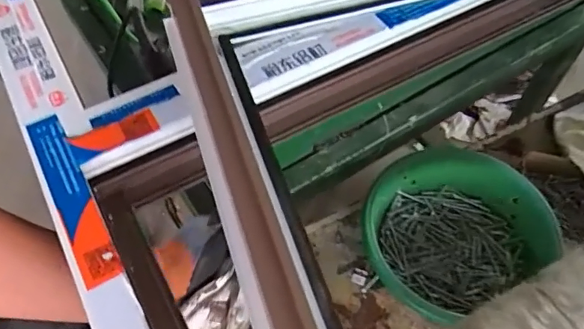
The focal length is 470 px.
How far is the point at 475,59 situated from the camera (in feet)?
2.20

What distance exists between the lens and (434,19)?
18.31 inches

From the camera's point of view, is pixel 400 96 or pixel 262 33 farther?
pixel 400 96

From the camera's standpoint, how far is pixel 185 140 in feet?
1.28

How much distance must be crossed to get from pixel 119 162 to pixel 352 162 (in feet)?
1.00

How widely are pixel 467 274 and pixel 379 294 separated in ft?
0.36

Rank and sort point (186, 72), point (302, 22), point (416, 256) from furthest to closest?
point (416, 256) > point (302, 22) > point (186, 72)

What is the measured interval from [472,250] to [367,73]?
0.29 metres

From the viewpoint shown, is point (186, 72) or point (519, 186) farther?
point (519, 186)

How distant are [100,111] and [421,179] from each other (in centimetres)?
43.6

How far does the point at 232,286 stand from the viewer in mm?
401

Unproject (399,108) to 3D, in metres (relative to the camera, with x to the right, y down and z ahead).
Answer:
(0.139, -0.073, 0.621)

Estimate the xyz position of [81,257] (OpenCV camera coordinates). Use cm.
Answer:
(-13.7, 6.1, 30.3)

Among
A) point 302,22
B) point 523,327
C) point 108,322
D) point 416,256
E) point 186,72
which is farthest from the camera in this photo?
point 416,256

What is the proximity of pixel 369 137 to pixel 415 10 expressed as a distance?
0.607 feet

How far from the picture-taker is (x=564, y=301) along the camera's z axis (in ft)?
1.19

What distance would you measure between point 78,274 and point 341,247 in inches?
15.80

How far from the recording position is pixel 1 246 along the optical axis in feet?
1.09

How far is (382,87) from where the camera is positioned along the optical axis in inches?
19.11

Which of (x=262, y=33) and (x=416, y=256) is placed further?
(x=416, y=256)

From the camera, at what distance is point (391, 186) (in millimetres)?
643

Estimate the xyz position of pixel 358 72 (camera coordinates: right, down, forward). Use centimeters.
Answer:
(6.4, -9.0, 46.2)

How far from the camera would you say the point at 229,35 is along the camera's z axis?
1.343ft
